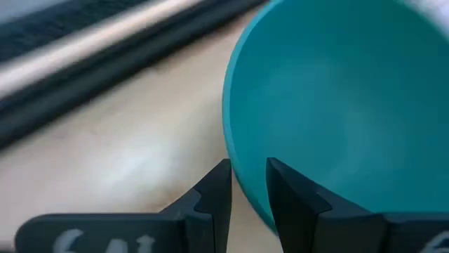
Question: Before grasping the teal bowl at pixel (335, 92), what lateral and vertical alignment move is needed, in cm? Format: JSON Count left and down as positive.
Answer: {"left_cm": -6.8, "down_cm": -2.4}

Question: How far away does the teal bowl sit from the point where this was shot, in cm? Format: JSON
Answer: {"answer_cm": 16.3}

